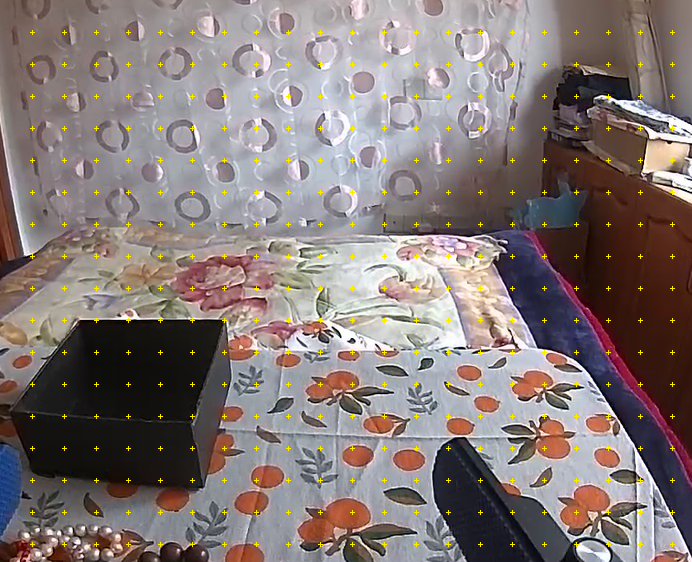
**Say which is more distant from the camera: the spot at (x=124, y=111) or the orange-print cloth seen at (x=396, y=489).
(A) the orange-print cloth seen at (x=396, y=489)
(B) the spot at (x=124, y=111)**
B

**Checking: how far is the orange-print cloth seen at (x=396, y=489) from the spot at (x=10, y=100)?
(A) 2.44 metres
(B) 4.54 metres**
A

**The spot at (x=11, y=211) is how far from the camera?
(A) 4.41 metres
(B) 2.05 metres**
B

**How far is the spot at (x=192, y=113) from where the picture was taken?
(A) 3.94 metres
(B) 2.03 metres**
B

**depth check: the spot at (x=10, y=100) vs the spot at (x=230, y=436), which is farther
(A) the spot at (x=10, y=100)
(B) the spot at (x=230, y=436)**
A

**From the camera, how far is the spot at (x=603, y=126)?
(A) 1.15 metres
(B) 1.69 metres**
B

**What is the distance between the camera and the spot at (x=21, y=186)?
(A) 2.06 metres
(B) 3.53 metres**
A

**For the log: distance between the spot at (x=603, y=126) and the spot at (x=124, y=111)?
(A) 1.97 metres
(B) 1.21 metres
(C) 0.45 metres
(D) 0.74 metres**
A

